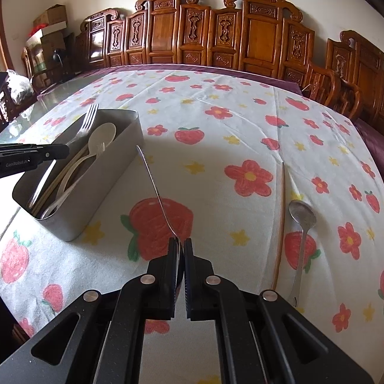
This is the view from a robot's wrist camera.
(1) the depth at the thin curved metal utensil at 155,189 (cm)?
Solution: 22.6 centimeters.
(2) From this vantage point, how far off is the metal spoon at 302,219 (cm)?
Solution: 19.7 centimeters.
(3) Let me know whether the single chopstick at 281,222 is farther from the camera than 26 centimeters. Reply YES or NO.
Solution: NO.
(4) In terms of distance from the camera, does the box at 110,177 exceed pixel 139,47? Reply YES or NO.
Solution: NO.
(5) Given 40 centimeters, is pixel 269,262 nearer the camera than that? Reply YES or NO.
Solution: YES.
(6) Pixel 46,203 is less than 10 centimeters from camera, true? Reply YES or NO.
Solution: NO.
